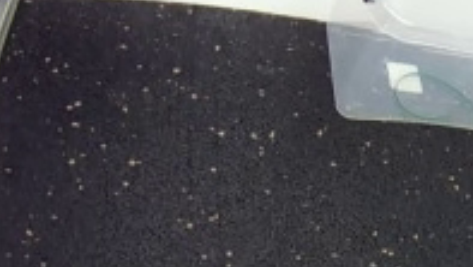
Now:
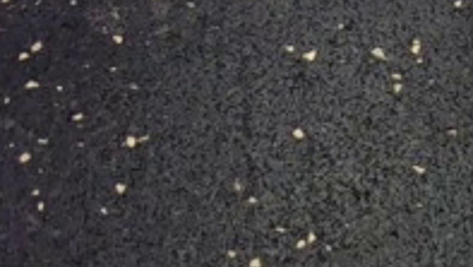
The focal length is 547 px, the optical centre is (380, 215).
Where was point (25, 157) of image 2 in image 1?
[72, 162]
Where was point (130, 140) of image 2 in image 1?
[132, 162]
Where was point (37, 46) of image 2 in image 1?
[77, 104]
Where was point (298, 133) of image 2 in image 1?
[214, 169]
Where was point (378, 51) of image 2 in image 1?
[253, 135]
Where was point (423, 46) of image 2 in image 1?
[275, 134]
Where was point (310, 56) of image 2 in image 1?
[221, 134]
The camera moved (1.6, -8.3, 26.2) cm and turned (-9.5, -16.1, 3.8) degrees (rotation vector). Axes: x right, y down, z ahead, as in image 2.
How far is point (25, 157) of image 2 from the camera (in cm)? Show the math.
In image 1: (72, 162)
Lens distortion: too large to triangulate
Depth by eye ≈ 21.9 cm
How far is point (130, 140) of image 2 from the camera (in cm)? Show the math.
In image 1: (132, 162)
Lens distortion: too large to triangulate
Depth by eye ≈ 22.6 cm
